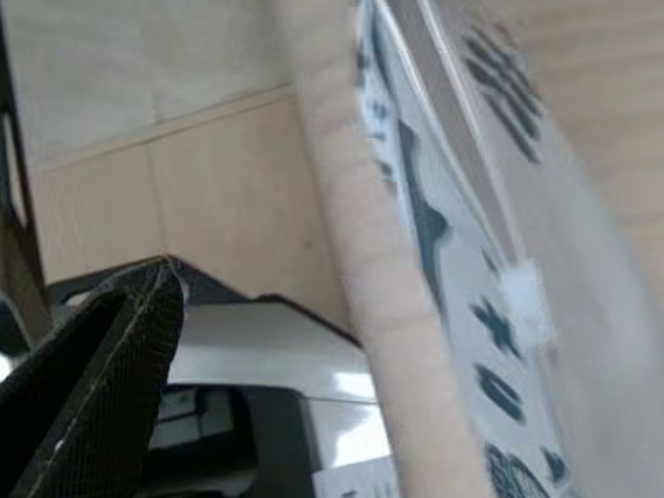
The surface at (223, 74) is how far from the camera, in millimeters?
1252 millimeters
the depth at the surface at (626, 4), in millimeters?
274 millimeters
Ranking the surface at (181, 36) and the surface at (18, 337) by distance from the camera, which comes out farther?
The surface at (181, 36)
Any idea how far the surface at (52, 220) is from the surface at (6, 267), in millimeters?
792 millimeters
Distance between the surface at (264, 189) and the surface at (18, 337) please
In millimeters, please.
709 millimeters
